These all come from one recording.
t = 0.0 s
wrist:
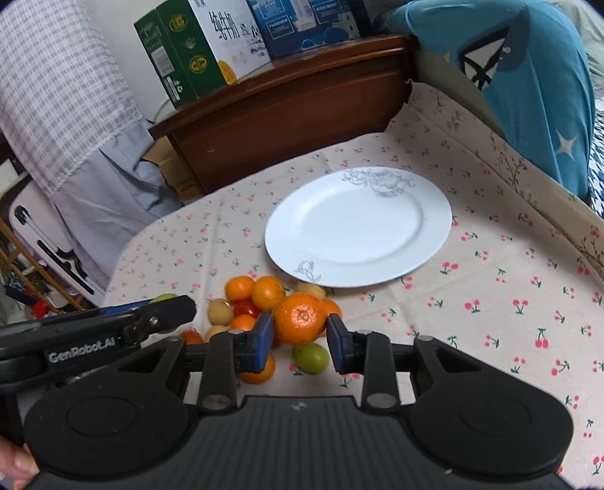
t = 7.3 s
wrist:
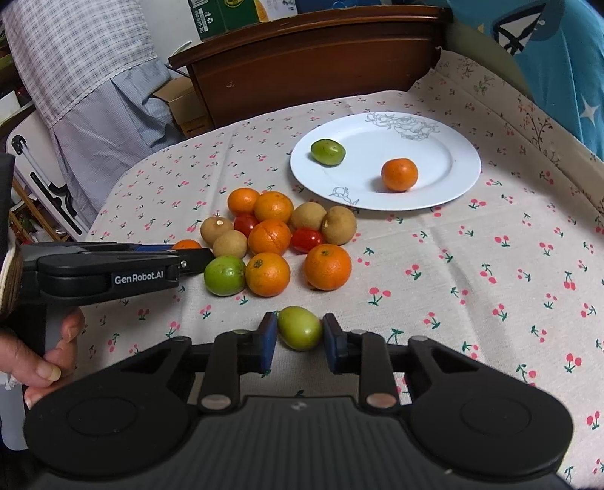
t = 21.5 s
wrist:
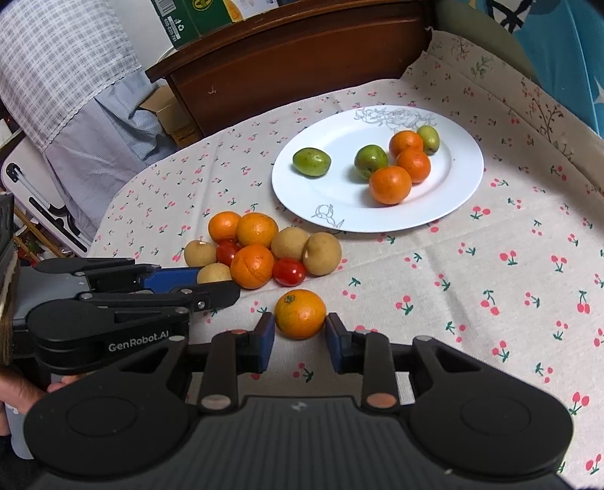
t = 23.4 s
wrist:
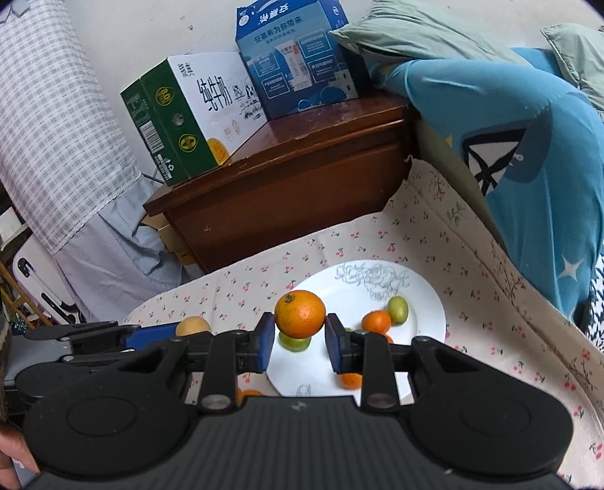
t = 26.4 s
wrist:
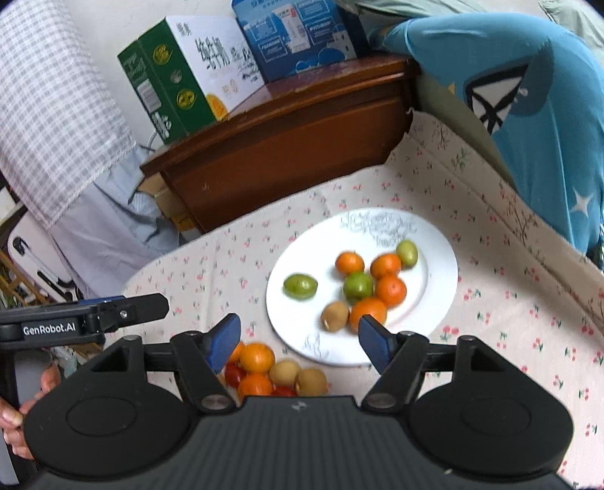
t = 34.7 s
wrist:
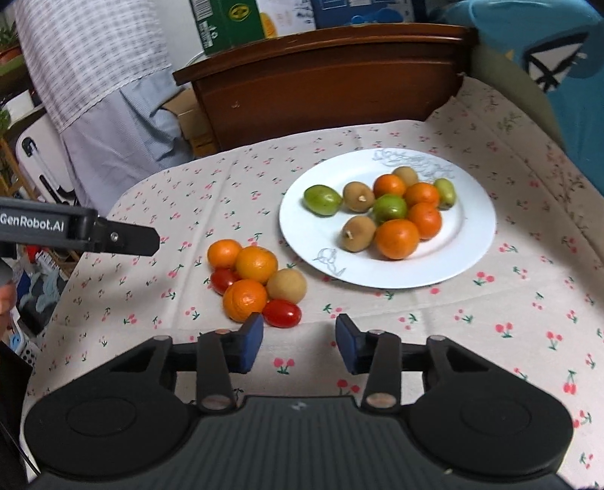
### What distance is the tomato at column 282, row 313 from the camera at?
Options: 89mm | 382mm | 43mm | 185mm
185mm

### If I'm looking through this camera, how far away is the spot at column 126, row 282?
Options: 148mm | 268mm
268mm

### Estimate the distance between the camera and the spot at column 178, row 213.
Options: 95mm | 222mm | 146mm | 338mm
338mm

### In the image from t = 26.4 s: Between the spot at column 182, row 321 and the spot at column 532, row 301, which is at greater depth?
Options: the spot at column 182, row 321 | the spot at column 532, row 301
the spot at column 182, row 321

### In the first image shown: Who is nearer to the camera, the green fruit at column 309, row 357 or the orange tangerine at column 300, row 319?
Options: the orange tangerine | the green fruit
the orange tangerine

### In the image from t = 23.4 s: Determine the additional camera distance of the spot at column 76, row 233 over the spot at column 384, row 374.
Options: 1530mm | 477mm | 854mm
477mm

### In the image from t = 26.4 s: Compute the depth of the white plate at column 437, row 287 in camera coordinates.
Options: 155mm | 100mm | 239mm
239mm

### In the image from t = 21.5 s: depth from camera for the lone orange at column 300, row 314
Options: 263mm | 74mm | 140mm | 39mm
140mm

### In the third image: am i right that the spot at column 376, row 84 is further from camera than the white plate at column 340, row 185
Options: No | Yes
Yes

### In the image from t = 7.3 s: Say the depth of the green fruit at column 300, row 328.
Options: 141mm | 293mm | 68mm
141mm

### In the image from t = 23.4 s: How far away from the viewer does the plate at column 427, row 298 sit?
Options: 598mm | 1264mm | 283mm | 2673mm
283mm

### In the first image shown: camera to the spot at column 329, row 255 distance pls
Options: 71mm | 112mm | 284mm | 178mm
284mm

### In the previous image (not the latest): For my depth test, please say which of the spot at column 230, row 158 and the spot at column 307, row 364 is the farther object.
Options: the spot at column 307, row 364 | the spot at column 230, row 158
the spot at column 230, row 158

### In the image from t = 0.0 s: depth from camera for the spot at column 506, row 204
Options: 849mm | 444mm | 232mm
232mm

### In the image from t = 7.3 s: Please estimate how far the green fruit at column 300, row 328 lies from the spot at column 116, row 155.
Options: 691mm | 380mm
691mm

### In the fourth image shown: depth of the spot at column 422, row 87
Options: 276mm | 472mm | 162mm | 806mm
276mm

